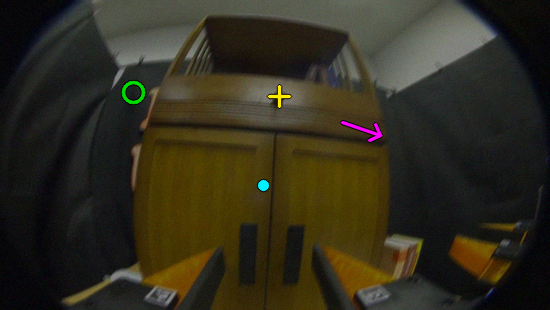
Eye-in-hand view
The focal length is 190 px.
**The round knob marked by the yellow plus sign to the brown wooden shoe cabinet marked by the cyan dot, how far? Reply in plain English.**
That's roughly 215mm.

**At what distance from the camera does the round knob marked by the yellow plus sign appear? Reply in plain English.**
It's about 384mm away.

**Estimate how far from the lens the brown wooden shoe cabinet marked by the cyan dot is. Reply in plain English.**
359mm from the camera.

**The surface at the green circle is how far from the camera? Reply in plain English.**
Its depth is about 859mm.

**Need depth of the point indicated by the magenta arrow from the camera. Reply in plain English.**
That's 406mm.

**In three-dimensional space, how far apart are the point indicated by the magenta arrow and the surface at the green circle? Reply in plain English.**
roughly 1293mm

